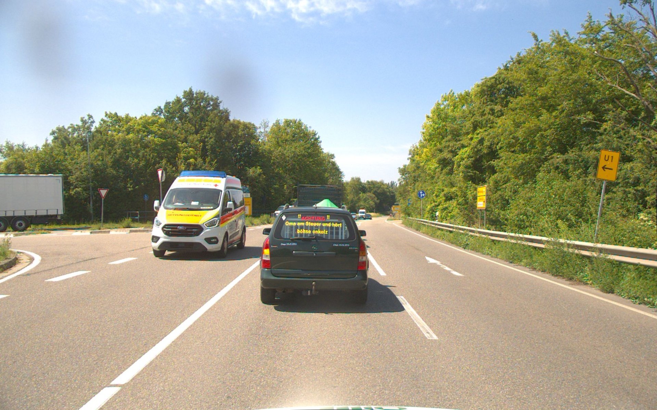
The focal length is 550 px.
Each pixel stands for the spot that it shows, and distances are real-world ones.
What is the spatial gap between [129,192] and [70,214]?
11.4 meters

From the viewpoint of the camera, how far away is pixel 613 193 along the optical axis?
17.1 m

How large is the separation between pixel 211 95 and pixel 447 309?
66.1m

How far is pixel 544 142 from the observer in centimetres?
2128

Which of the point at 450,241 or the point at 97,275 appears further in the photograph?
the point at 450,241

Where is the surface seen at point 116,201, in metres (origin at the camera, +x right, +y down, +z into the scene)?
(-20.53, 0.00, 52.24)

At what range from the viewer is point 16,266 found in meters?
12.9

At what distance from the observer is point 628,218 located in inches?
633

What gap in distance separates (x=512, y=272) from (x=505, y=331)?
683 cm

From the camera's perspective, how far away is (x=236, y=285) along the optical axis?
10.2 m

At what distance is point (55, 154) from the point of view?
163 feet

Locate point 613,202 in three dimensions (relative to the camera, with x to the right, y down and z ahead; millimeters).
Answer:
(8494, 10, 16769)

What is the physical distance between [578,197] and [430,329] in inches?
498

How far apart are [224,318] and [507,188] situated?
19.3m

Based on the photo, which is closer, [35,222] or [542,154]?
[542,154]

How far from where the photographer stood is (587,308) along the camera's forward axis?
851 cm

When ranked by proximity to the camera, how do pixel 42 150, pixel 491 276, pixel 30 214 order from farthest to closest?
pixel 42 150 > pixel 30 214 > pixel 491 276

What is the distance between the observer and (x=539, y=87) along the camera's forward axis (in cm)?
2512

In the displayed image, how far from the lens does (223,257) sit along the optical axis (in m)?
15.5

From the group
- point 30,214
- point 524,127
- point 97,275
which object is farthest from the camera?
point 30,214

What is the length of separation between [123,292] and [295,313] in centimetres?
325

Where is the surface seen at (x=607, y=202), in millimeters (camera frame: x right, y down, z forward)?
(8826, 23, 17837)
